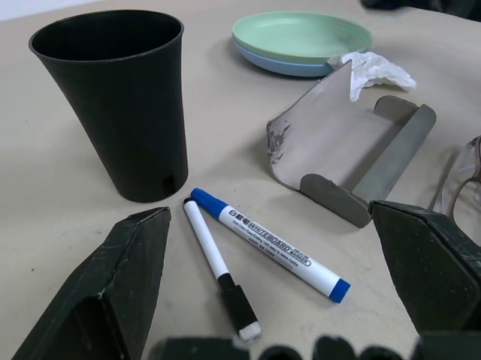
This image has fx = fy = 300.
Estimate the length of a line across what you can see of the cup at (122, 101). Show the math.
Real size ≈ 6.4 cm
Endpoints: (83, 126), (180, 66)
Size in the image = √((180 − 83)² + (126 − 66)²) = 114 px
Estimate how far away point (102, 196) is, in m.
0.213
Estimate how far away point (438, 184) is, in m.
0.228
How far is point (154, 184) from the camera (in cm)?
19.9
